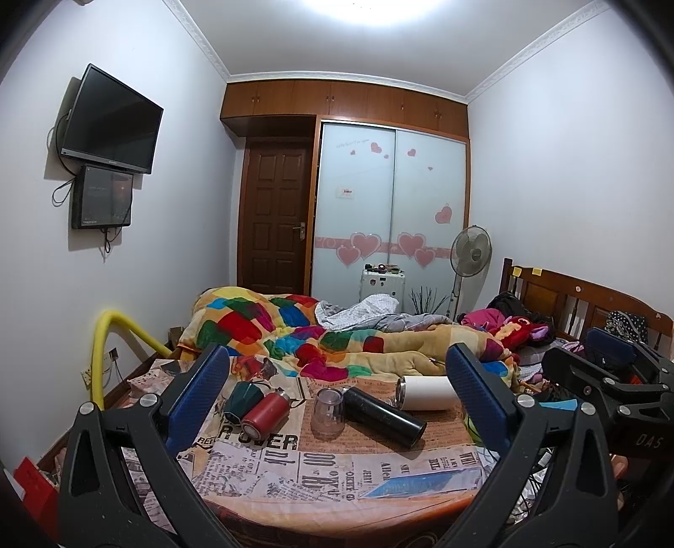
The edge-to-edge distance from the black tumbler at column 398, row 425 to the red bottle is 11.8 centimeters.
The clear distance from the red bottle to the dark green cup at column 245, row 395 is 1.0 centimeters.
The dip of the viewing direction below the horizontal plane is 12°.
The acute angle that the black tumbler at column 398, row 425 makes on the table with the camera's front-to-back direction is 50°.
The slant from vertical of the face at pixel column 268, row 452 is 90°.
